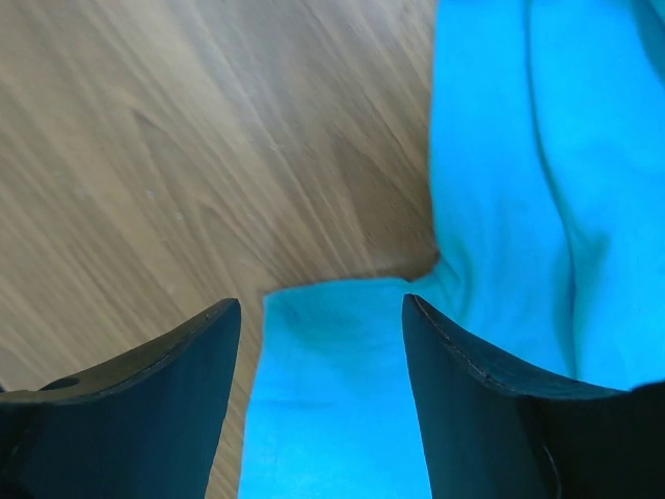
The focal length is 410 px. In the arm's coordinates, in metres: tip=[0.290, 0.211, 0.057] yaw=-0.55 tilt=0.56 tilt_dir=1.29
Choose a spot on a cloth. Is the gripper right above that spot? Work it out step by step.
Cloth: at (548, 132)
Spot straight below the gripper: (334, 275)
Error right in the image ≈ 0.074 m
Error up in the image ≈ 0.059 m
Image right, in the arm's axes = (cos(yaw), sin(yaw)) = (cos(-0.55), sin(-0.55)) = (0.853, -0.523)
Image up, in the arm's axes = (-sin(yaw), cos(yaw)) = (0.523, 0.853)
Move = error right * image right + error up * image up = 0.074 * (0.853, -0.523) + 0.059 * (0.523, 0.853) = (0.094, 0.012) m
Goal = tip + move = (0.290, 0.211) + (0.094, 0.012) = (0.384, 0.223) m
Distance to move = sqrt(0.094^2 + 0.012^2) = 0.095 m
Lined up (within 0.02 m)? 0.095 >= 0.02, so no
